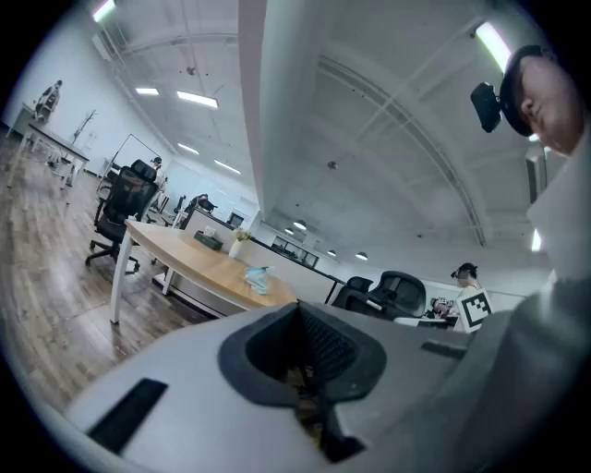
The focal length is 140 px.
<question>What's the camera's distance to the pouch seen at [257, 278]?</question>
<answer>Measured from the camera, the pouch seen at [257, 278] is 74.7 cm away.</answer>
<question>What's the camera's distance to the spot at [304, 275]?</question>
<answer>Measured from the camera, the spot at [304, 275] is 149.4 cm away.</answer>
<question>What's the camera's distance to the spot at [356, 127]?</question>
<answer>Measured from the camera, the spot at [356, 127] is 212.6 cm away.</answer>
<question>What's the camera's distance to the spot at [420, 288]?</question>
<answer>Measured from the camera, the spot at [420, 288] is 50.6 cm away.</answer>
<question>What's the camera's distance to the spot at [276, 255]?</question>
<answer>Measured from the camera, the spot at [276, 255] is 143.6 cm away.</answer>
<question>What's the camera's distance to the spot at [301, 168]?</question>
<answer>Measured from the camera, the spot at [301, 168] is 402.0 cm away.</answer>
